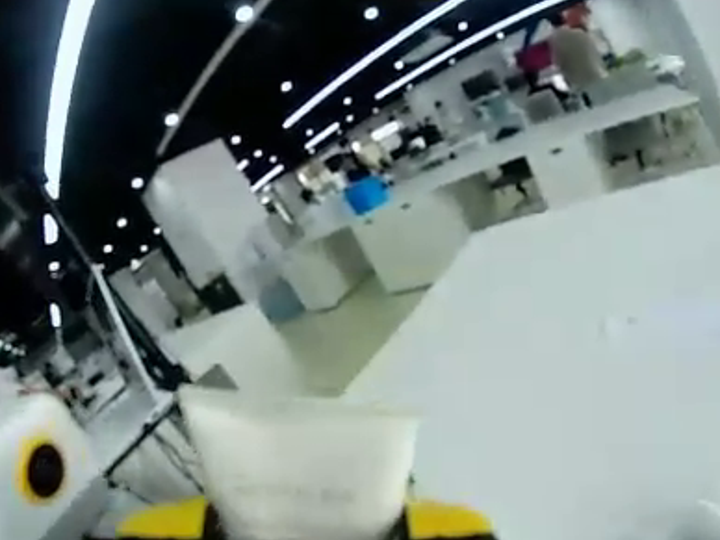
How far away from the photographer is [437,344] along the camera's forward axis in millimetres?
664

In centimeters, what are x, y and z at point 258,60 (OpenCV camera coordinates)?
(-105.5, -245.9, 390.7)

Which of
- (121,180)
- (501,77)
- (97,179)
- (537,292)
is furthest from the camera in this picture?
(501,77)

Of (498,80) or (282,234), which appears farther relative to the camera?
(498,80)

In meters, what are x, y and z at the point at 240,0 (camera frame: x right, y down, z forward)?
(-0.861, -2.265, 2.527)

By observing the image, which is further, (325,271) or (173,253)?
(173,253)

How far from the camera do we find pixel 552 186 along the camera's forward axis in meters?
2.107

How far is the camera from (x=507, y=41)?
16.401ft

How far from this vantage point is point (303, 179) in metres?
5.657

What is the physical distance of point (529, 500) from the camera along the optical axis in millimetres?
288

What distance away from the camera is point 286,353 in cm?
218.4

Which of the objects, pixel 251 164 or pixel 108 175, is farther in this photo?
pixel 251 164

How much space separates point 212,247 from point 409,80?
4082mm

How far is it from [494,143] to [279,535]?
142.80 inches

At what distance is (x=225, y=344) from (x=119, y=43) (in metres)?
2.436

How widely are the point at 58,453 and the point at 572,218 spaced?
39.16 inches

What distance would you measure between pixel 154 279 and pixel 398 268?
3.824 metres

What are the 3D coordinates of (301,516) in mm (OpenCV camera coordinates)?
(-13, 60, 80)

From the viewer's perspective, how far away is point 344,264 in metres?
4.092

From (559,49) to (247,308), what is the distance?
3.834 metres

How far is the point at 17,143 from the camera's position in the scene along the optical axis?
2.085 metres

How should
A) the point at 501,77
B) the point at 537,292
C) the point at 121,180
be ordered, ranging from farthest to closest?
1. the point at 501,77
2. the point at 121,180
3. the point at 537,292

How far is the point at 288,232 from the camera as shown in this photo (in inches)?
171.46
